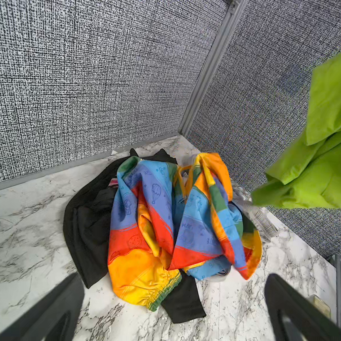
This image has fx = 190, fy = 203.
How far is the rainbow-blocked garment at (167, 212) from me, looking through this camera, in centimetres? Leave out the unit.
36
